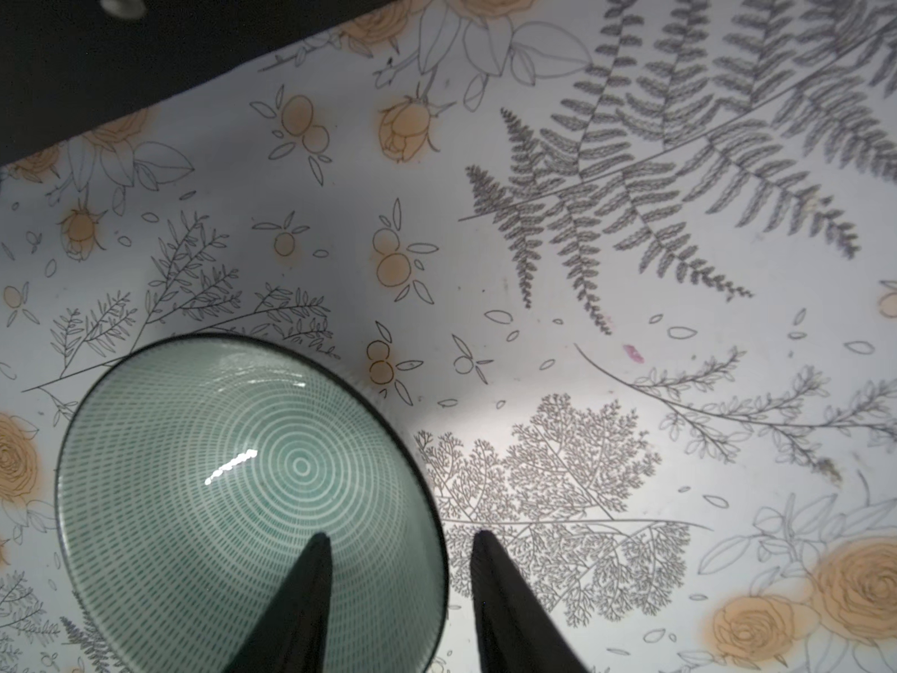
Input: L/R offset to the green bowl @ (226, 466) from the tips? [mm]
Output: 65 millimetres to the left
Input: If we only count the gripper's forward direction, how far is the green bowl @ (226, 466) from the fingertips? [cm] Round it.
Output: 5 centimetres
